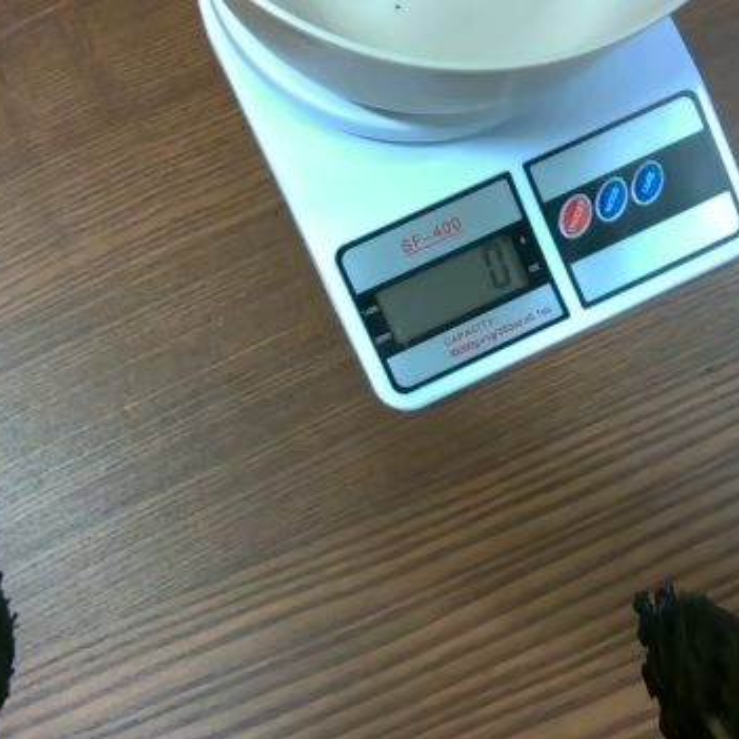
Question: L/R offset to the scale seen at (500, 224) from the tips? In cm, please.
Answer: right: 5

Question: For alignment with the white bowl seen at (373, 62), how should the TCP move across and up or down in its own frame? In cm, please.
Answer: right: 1, up: 7

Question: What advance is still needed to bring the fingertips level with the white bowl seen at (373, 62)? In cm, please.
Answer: 10

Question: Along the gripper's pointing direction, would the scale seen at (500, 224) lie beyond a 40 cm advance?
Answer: no

